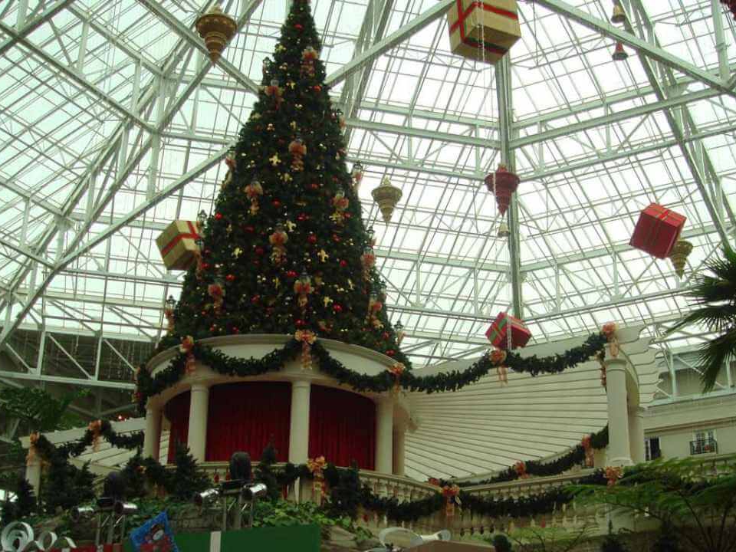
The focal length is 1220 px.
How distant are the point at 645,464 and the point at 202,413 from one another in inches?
297

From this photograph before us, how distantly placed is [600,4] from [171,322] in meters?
18.2

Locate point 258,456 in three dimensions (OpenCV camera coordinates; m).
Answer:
(-1.89, 3.12, 21.02)

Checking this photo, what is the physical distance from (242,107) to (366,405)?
709 inches

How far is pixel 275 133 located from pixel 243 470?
34.3ft

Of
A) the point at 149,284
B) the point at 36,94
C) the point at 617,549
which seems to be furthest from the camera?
the point at 149,284

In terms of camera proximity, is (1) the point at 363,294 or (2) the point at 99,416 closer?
(1) the point at 363,294

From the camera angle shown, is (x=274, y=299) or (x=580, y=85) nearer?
(x=274, y=299)

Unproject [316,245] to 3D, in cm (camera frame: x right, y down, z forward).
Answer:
(-94, -55, 2221)

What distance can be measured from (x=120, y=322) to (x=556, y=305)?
52.5 feet

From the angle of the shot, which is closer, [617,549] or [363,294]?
[617,549]

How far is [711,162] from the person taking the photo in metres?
38.3

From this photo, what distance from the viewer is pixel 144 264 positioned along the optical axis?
43473 mm

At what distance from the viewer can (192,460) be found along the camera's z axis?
18.5m

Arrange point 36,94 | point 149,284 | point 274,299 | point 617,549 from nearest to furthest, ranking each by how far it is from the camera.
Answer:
point 617,549 < point 274,299 < point 36,94 < point 149,284

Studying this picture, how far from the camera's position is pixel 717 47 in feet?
96.9

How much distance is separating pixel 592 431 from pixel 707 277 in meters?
7.69

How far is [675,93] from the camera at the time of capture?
3456 cm

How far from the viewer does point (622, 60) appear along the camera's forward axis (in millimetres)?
36560

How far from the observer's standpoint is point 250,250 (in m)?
22.2

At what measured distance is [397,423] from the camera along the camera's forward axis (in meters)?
23.1

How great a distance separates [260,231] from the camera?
22321 mm

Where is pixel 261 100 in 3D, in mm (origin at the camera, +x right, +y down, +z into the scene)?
(-2107, -3476, 24150)
